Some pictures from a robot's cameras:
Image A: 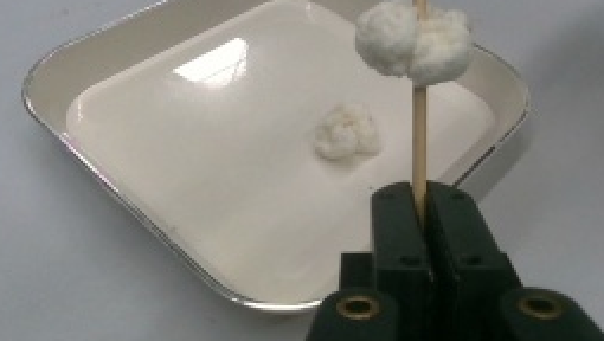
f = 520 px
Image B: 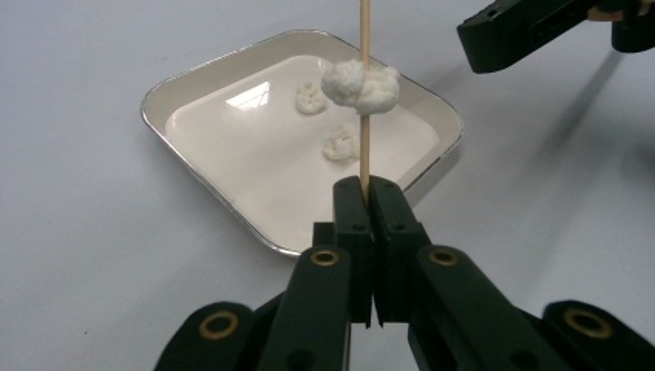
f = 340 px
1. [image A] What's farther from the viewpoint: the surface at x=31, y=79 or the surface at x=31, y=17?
Of the surface at x=31, y=79 and the surface at x=31, y=17, the more distant from the viewpoint is the surface at x=31, y=17.
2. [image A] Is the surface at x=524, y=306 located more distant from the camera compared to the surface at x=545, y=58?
no
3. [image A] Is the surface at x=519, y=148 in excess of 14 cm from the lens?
yes
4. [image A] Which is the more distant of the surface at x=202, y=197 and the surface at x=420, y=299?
Out of the surface at x=202, y=197 and the surface at x=420, y=299, the one further from the camera is the surface at x=202, y=197.
